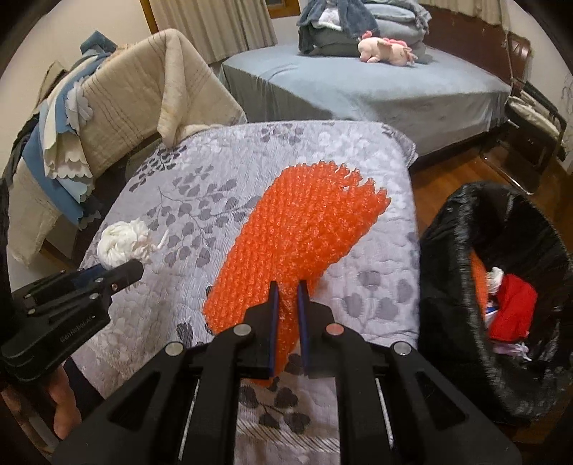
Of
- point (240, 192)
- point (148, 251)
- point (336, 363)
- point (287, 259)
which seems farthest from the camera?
point (240, 192)

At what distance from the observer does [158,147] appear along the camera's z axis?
0.48 meters

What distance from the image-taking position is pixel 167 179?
0.38 m

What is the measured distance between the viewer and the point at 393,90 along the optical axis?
55.7 centimetres

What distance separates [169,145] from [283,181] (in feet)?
1.40

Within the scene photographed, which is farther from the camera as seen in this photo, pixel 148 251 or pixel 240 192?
pixel 240 192

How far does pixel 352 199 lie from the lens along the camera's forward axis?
0.12m

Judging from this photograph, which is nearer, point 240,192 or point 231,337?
point 231,337

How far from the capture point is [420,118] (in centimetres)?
64.3

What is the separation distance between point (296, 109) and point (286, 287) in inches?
30.74

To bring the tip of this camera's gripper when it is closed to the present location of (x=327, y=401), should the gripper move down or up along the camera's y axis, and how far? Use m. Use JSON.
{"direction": "down", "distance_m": 0.110}

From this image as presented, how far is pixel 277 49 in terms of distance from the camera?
129.5 centimetres

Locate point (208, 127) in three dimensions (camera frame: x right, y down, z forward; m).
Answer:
(-0.193, -0.261, 0.465)

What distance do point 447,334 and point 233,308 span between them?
0.19 metres

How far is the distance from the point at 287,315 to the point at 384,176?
245 millimetres

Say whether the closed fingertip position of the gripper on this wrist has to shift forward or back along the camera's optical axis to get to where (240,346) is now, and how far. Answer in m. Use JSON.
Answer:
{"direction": "back", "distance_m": 0.059}

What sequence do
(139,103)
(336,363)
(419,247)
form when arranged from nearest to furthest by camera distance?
(336,363)
(419,247)
(139,103)

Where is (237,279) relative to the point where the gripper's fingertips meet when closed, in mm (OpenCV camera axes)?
(-34, -8, 9)

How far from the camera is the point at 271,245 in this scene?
0.14 meters

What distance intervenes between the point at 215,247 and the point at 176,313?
9.7 cm

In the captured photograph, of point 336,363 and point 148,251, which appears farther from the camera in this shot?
point 148,251

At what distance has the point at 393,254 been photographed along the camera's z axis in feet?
0.71

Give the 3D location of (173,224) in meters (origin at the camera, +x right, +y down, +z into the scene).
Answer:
(-0.175, -0.016, 0.304)

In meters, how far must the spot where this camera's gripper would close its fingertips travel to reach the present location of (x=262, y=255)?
0.03

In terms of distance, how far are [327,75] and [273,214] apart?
2.669ft

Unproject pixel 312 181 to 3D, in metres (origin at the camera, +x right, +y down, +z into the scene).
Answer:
(0.016, -0.035, 0.142)

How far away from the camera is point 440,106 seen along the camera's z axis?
0.63m
